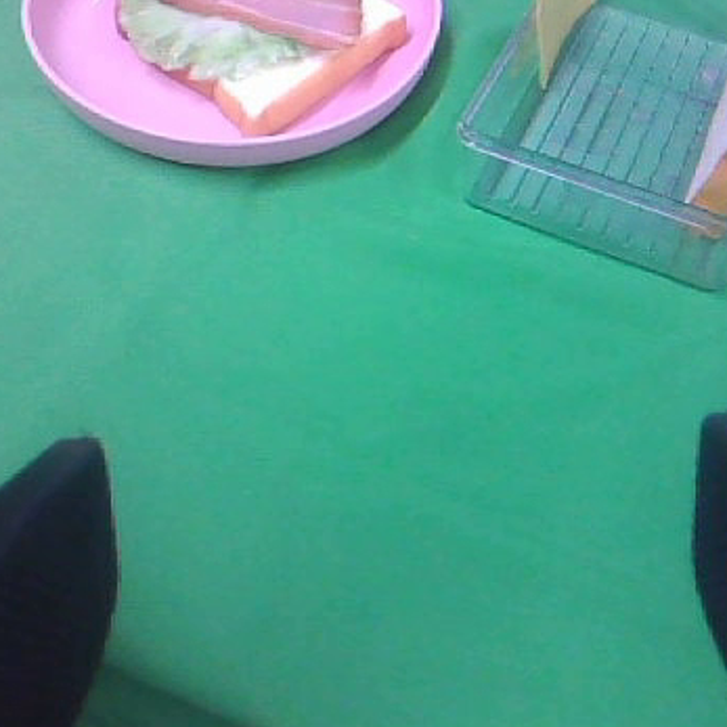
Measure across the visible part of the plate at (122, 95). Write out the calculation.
Actual size ≈ 20.0 cm
Edge pixels: (24, 24), (438, 24)
Size in the image = 438 − 24 = 414 px
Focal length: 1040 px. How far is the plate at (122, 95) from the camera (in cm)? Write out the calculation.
Depth = focal length × actual size ÷ size in the image = 1040 × 20.0 ÷ 414 = 50.2 cm
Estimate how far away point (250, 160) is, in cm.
47.1
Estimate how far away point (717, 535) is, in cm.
11.3
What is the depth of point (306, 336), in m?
0.426
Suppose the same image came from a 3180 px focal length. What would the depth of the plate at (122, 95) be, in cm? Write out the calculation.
Depth = focal length × actual size ÷ size in the image = 3180 × 20.0 ÷ 414 = 153.6 cm
